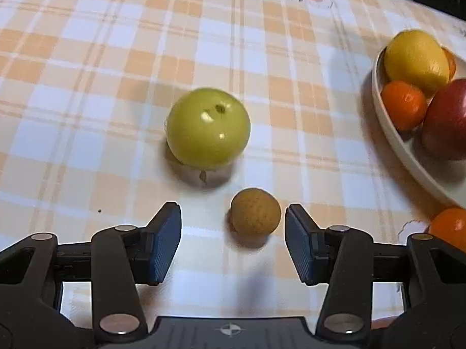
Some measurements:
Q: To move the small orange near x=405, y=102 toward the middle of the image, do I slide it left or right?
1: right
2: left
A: 2
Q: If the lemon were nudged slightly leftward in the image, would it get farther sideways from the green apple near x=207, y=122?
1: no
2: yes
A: 1
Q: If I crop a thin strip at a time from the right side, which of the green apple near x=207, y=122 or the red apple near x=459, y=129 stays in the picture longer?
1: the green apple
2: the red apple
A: 1
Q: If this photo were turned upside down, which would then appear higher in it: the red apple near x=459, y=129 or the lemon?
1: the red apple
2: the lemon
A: 1
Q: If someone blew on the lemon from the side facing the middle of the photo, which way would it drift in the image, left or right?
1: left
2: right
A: 2
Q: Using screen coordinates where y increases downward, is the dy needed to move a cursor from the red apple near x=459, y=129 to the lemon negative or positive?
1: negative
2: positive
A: 1
